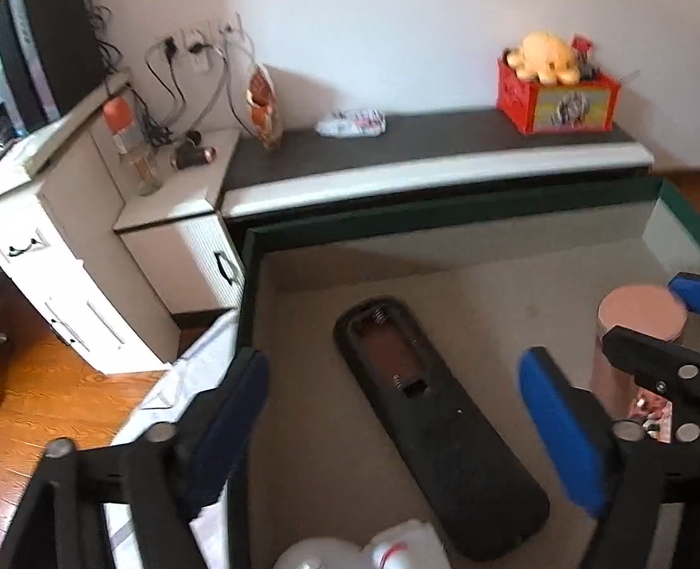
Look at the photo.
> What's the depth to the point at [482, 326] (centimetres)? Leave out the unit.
21.2
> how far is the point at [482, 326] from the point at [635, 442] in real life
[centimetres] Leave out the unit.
15.3
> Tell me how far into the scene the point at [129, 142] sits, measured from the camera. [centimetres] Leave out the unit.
78.7
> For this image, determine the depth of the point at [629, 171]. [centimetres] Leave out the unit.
85.2
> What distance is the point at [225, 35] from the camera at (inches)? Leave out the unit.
34.0
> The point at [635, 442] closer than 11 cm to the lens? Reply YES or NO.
YES
